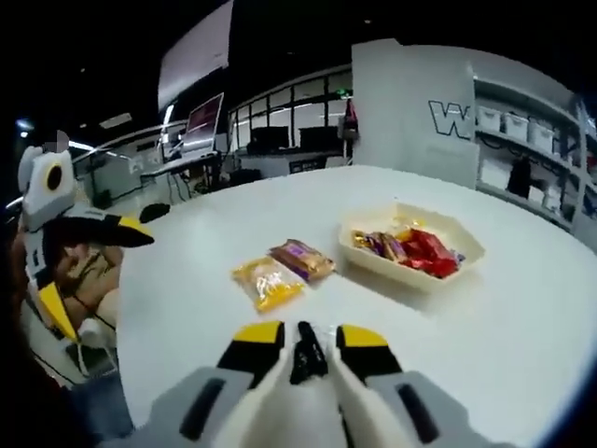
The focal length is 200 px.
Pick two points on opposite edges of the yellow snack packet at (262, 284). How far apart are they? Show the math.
Physical size ≈ 4.7 cm
Edge pixels: (249, 294), (285, 267)
Size in pixels = sqrt((285 - 249)^2 + (294 - 267)^2) = 45 px
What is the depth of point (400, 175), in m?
0.853
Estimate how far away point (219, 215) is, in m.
0.398
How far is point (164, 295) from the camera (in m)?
0.175
